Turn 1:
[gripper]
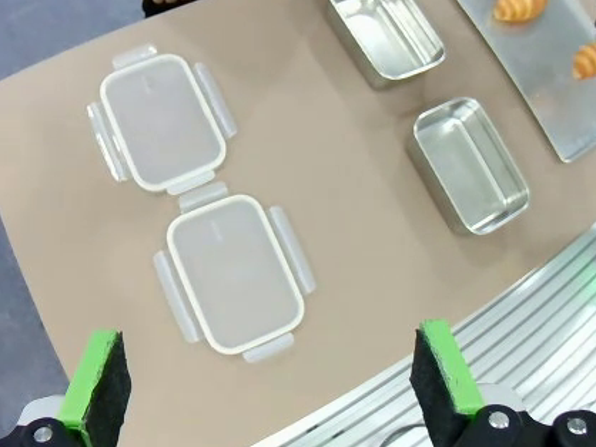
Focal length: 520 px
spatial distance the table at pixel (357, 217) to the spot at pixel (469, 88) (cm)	30.1
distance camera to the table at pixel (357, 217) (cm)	69.7
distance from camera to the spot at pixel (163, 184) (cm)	64.7
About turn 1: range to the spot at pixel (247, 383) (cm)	62.0
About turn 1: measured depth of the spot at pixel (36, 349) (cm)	135.8
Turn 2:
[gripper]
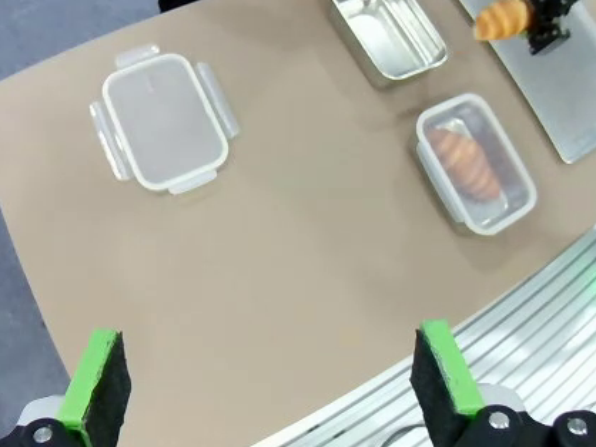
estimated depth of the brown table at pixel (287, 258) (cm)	66.5
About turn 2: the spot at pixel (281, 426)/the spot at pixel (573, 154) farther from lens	spot at pixel (573, 154)
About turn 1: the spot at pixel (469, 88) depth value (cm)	78.7
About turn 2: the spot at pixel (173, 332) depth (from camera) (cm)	61.7
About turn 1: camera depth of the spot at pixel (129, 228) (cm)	63.4
